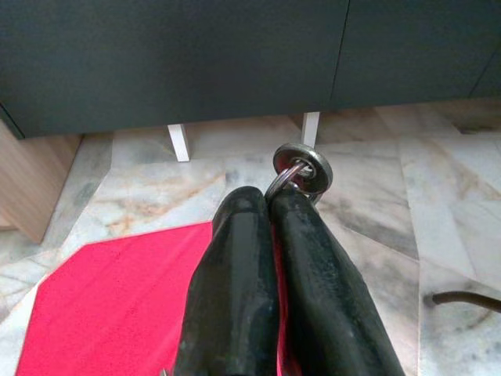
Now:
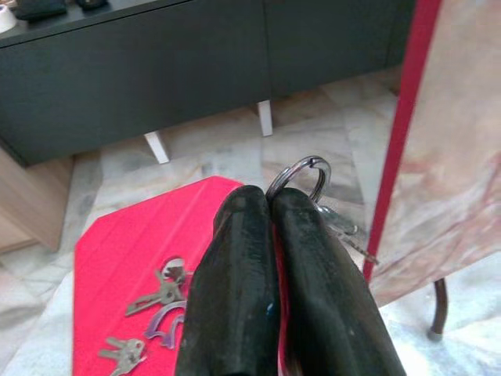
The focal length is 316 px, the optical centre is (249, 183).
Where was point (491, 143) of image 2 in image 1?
out of view
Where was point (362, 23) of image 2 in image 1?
[461, 38]
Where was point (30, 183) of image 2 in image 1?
[22, 158]
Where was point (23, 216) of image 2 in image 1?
[4, 197]
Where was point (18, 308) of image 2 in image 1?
out of view
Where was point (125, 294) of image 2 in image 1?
out of view
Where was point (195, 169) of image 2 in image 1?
[218, 175]
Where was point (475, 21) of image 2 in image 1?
out of view
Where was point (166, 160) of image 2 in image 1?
[186, 159]
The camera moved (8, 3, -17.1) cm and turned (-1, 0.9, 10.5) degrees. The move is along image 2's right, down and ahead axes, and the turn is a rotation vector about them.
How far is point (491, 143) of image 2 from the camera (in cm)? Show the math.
Same point in image 1: out of view, so can't triangulate
Depth ~ 28.9 cm
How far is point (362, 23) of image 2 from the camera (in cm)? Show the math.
Same point in image 1: (461, 38)
Lens distortion: small
Corrected for the turn = (461, 38) rotated by (1, -0.9, -10.5) degrees = (425, -3)
Shift in x = 425 - 362 = 63 px
Pixels from centre = 425 - 249 = 176 px
Depth = (focal length * move right - pixels from centre * move ahead) / shift = (316 * 8 - 176 * (-17.1)) / 63 = (2528 - (-3009.6)) / 63 = 5537.6 / 63 = 87.9 cm
